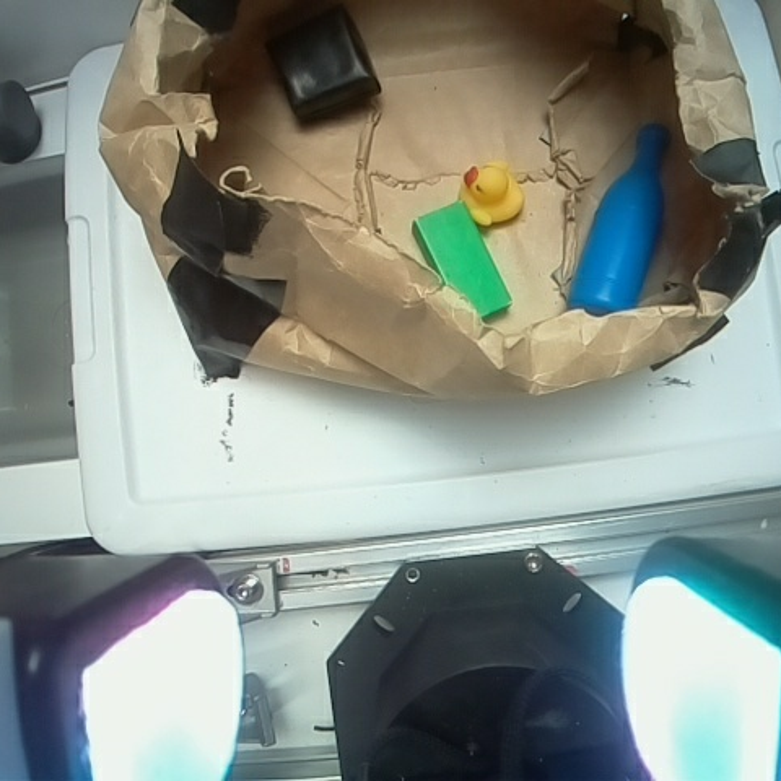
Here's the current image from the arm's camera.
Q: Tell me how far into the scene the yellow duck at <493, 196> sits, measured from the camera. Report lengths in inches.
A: About 11 inches.
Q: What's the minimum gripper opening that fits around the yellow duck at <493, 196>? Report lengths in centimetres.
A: About 3 centimetres.
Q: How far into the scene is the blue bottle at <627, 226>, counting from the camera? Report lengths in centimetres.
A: About 26 centimetres.
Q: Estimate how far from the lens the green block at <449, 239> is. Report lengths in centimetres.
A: About 28 centimetres.
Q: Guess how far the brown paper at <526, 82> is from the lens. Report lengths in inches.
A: About 11 inches.
